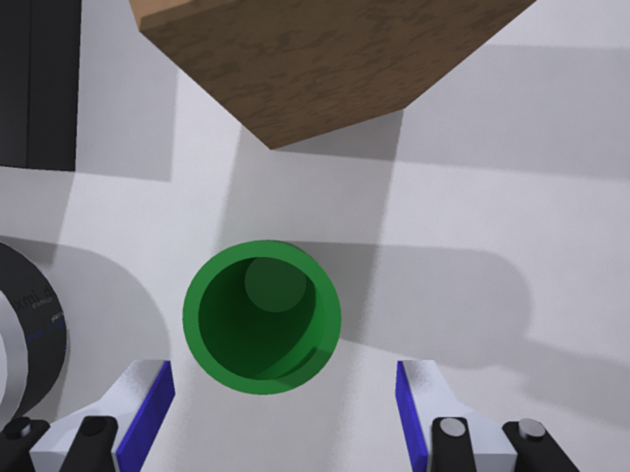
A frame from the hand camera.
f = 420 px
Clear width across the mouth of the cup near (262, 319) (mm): 39 millimeters
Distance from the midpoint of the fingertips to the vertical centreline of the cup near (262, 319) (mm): 11 millimeters
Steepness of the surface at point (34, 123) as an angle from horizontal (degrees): 90 degrees
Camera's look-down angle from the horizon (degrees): 83 degrees
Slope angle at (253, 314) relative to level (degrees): 82 degrees
